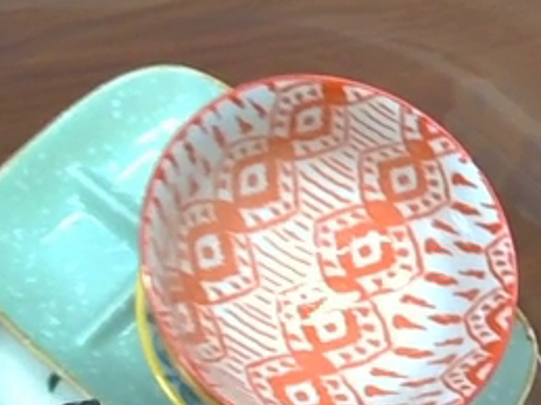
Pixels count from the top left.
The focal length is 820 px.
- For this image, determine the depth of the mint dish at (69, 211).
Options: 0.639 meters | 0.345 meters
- 0.345 meters
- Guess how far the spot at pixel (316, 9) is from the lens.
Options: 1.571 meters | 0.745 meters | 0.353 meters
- 0.353 meters
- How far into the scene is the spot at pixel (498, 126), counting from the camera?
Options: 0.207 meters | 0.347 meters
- 0.347 meters
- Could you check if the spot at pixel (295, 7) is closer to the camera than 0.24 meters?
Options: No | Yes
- No
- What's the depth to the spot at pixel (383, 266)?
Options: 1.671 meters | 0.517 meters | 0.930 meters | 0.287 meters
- 0.287 meters
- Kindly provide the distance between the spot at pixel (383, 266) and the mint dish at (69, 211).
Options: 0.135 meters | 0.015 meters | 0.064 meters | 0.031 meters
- 0.135 meters
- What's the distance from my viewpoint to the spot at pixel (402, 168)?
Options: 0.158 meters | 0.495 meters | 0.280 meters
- 0.280 meters
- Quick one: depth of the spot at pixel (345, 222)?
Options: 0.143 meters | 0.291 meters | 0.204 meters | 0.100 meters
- 0.291 meters
